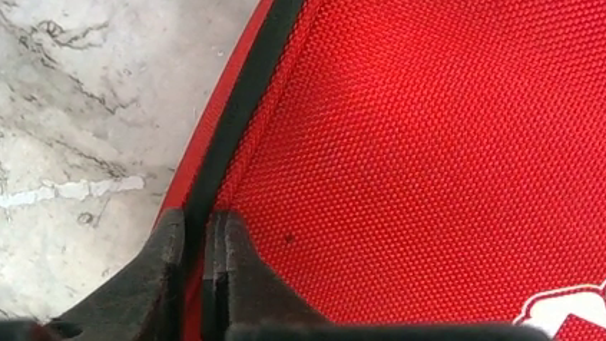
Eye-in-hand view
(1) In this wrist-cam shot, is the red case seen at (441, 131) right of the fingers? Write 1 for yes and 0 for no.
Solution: 1
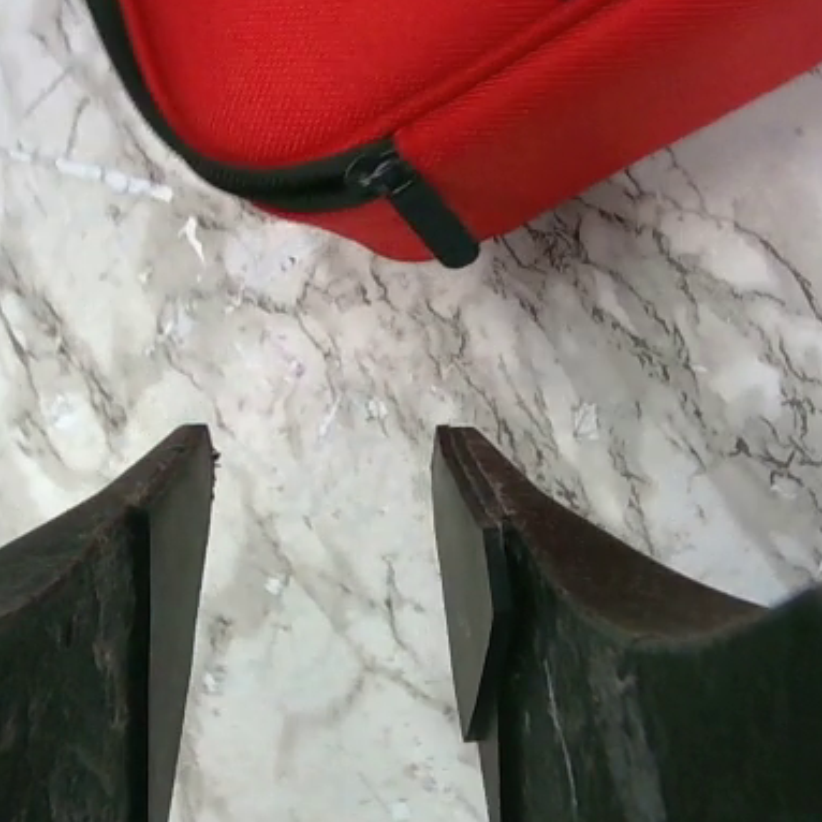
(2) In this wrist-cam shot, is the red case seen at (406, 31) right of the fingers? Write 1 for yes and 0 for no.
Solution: 1
